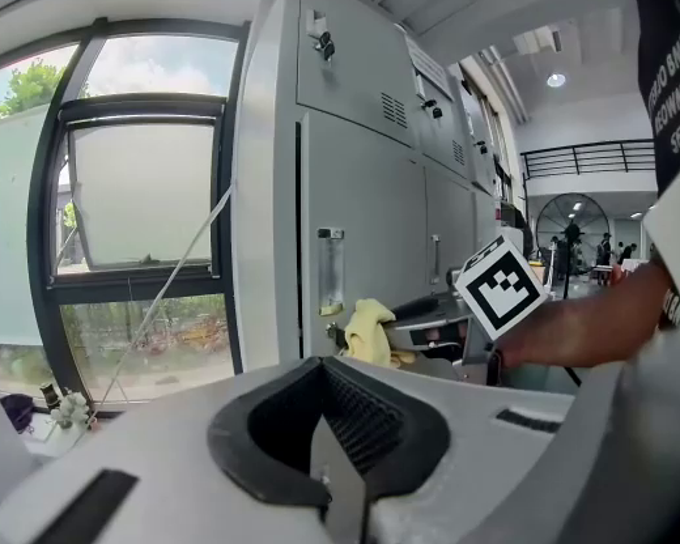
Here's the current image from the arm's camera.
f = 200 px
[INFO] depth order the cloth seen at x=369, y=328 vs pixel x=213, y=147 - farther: pixel x=213, y=147
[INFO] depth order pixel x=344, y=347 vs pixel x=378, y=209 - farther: pixel x=378, y=209
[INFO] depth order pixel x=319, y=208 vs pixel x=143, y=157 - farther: pixel x=143, y=157
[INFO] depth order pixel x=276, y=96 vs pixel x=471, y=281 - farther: pixel x=276, y=96
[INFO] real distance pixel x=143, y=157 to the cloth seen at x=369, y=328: 1209 millimeters
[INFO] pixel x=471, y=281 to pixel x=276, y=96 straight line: 315 millimeters
